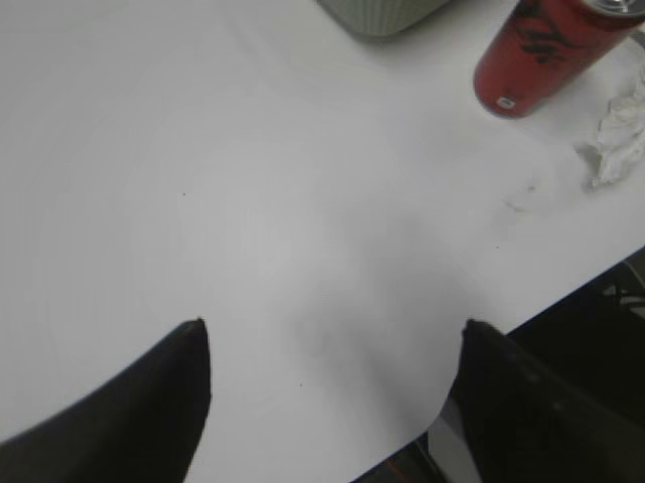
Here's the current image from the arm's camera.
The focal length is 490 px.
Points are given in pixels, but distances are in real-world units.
line length point (53, 261) to point (543, 420) ... 35 cm.
camera-to-point (418, 39) distance ... 36 cm.
camera range to point (430, 46) ... 36 cm.
front-most of point (53, 261), point (543, 420) ... Point (543, 420).
estimated 3D distance, point (218, 72) to point (430, 46) ... 15 cm.
